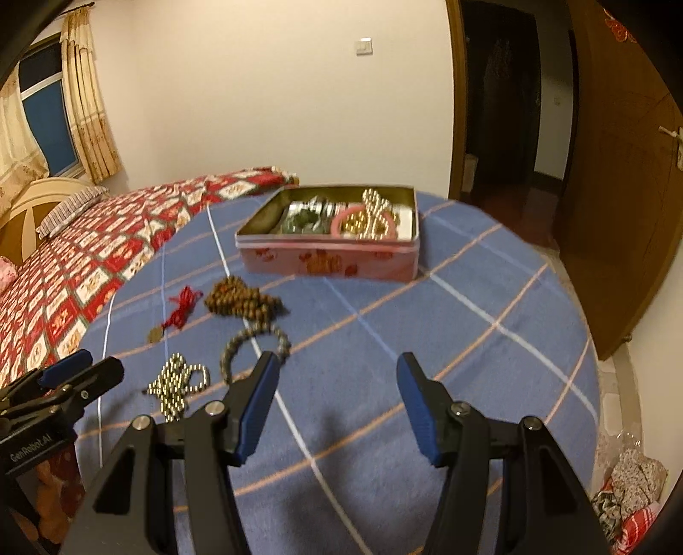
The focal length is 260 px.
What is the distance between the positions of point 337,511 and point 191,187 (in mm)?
774

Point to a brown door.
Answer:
(619, 214)

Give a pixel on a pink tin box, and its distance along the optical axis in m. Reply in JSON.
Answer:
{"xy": [329, 258], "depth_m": 0.256}

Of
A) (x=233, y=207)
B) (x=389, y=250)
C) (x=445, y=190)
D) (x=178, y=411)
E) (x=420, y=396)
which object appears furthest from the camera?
(x=445, y=190)

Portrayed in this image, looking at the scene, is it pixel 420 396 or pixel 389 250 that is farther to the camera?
pixel 389 250

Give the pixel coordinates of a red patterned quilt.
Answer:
(86, 261)

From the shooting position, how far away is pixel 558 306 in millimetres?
186

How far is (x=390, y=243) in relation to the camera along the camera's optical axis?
229 mm

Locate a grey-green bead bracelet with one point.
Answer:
[256,344]

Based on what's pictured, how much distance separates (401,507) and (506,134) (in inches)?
121.27

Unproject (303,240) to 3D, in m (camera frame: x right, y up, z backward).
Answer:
(-0.030, 0.049, -0.251)

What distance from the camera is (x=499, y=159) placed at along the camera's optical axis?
2134 mm

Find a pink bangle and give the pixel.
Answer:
[363,222]

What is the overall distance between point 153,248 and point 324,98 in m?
1.258

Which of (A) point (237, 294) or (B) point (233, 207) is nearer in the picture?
(A) point (237, 294)

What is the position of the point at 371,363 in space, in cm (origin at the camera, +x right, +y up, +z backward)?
(2.9, -5.5, -19.2)

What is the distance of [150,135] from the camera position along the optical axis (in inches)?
63.41

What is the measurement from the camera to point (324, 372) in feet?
0.624

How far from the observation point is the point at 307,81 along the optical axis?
1.085m

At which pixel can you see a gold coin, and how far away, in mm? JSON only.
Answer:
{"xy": [155, 334], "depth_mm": 235}

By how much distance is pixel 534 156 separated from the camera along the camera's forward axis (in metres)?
1.928

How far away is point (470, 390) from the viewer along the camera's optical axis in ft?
0.521

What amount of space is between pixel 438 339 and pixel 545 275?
159 millimetres
